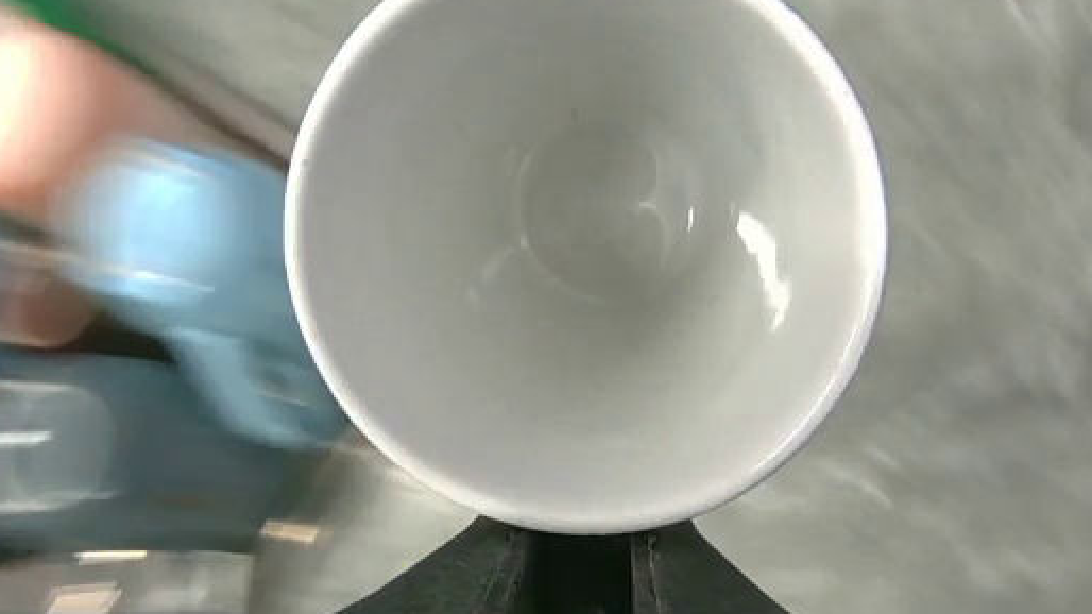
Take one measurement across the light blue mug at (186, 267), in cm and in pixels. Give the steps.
True size: about 11.0 cm
Edge pixels: (156, 144), (226, 424)
Apparent size = sqrt((226 - 156)^2 + (424 - 144)^2) = 289 px
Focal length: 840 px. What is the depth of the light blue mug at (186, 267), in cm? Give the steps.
Distance from the camera = focal length * true size / apparent size = 840 * 11.0 / 289 = 32.0 cm
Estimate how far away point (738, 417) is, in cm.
10.7
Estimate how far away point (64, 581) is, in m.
0.411
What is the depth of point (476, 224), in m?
0.126
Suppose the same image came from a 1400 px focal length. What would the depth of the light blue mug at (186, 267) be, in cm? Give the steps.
Distance from the camera = focal length * true size / apparent size = 1400 * 11.0 / 289 = 53.3 cm
